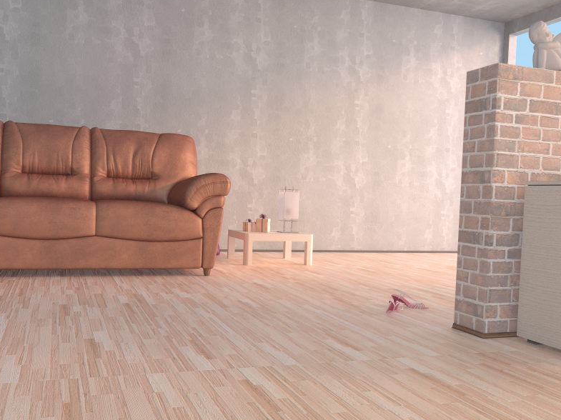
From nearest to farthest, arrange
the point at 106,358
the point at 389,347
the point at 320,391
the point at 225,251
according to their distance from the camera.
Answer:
the point at 320,391
the point at 106,358
the point at 389,347
the point at 225,251

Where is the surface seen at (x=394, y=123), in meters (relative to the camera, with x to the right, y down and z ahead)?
(1.15, -0.86, 6.37)

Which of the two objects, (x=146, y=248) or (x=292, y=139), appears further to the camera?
(x=292, y=139)

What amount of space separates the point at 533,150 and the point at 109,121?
3904 millimetres

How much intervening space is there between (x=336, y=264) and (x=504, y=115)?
275cm

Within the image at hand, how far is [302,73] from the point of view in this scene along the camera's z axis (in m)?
6.03

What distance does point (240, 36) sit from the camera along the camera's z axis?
229 inches

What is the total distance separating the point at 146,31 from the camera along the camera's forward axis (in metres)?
5.54

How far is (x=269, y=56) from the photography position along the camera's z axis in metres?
5.91

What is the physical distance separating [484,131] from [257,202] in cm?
361

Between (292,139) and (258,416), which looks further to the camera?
(292,139)

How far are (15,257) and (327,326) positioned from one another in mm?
2020

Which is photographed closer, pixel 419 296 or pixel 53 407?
pixel 53 407

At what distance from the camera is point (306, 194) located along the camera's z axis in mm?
6075

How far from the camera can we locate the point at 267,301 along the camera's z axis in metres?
3.11

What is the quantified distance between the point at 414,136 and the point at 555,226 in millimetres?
4321

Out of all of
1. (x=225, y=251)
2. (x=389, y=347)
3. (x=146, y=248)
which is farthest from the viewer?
(x=225, y=251)

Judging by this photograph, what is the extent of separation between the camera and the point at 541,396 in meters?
1.68

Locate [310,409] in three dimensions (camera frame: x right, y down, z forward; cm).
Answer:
(7, 49, 153)

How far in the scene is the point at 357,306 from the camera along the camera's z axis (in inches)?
120

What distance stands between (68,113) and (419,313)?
366cm

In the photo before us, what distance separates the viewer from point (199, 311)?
9.13 ft

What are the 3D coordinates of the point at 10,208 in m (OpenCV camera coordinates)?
(-1.51, 0.00, 3.61)
